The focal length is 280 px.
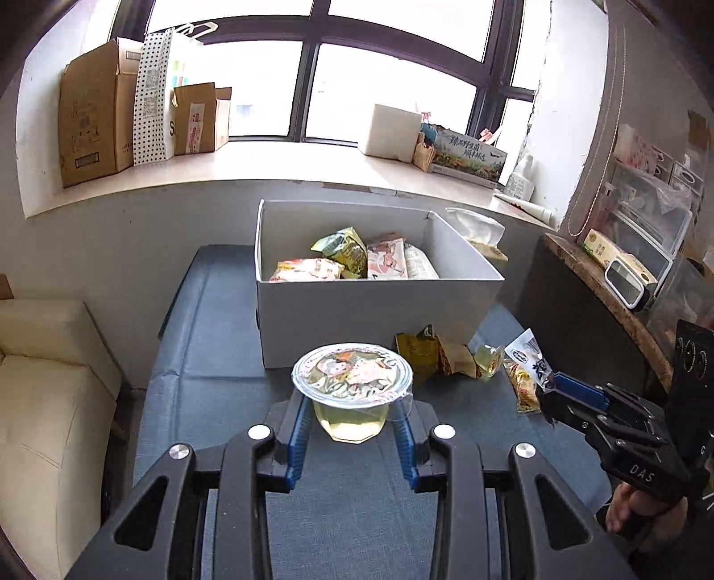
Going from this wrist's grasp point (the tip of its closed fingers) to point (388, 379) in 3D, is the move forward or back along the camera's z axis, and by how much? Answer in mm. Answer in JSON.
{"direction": "back", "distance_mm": 25}

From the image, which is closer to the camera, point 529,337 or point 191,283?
point 529,337

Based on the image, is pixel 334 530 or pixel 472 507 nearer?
pixel 472 507

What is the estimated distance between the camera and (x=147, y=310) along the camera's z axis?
0.526 metres

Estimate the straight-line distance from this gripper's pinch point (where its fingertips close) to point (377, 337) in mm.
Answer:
179

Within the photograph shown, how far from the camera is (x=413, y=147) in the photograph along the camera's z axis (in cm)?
76.0

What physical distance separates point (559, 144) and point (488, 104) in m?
0.422

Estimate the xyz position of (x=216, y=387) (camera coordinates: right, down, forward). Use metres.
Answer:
(-0.147, 0.084, 0.263)

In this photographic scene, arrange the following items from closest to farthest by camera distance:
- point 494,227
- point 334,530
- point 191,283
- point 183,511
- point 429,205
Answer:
1. point 183,511
2. point 334,530
3. point 191,283
4. point 494,227
5. point 429,205

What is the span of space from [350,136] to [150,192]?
2.566 ft

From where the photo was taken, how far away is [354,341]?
11.84 inches

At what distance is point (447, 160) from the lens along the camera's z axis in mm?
742

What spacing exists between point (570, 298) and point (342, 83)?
1214 mm

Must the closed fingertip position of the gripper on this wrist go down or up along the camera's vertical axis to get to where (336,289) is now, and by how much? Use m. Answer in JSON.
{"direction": "up", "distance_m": 0.052}

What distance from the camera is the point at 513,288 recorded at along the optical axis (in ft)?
2.438

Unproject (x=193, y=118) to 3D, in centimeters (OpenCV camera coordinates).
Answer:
(-43.1, -52.0, 51.7)

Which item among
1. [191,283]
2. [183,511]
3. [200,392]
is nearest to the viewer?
[183,511]

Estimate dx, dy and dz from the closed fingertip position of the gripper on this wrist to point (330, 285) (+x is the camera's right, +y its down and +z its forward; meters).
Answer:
(-0.019, -0.055, 0.109)

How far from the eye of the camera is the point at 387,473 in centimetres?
22.7

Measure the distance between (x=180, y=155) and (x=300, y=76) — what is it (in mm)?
482

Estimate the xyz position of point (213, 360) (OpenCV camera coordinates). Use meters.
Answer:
(-0.162, 0.060, 0.287)

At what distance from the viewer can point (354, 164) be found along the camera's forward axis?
0.613 metres

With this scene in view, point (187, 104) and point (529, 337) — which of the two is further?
point (187, 104)

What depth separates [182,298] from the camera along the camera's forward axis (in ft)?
1.162

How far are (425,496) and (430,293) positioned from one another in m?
0.209

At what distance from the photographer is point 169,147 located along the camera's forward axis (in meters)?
0.524
